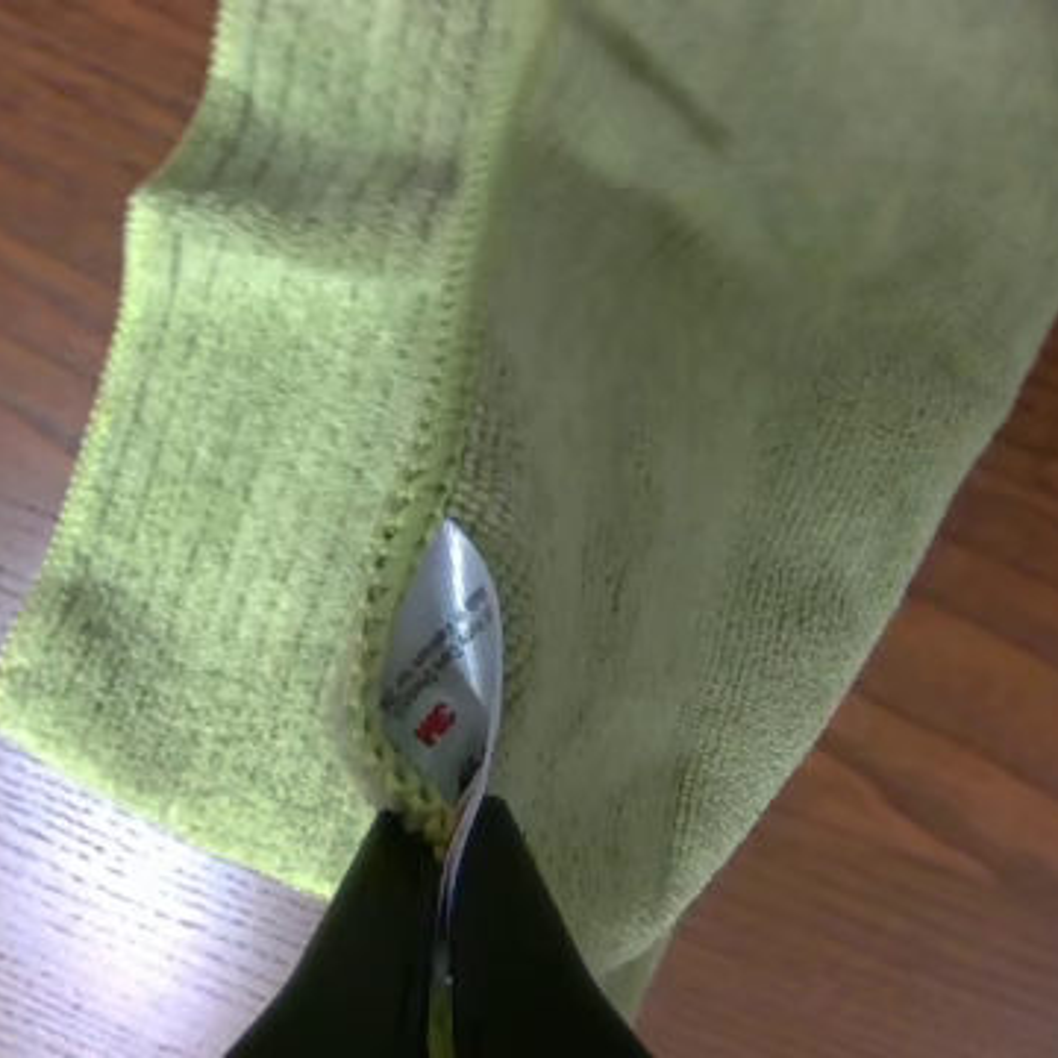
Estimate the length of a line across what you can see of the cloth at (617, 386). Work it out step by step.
Real size ≈ 17.7 cm
Edge pixels: (162, 172), (930, 533)
Size in the image = √((930 - 162)² + (533 - 172)²) = 849 px
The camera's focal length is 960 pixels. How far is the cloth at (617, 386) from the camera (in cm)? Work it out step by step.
Depth = focal length × real size / size in the image = 960 × 17.7 / 849 = 20.0 cm
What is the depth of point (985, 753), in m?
0.206
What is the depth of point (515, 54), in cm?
18.8
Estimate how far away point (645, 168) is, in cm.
18.8
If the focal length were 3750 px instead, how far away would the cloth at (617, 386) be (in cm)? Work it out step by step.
Depth = focal length × real size / size in the image = 3750 × 17.7 / 849 = 78.2 cm
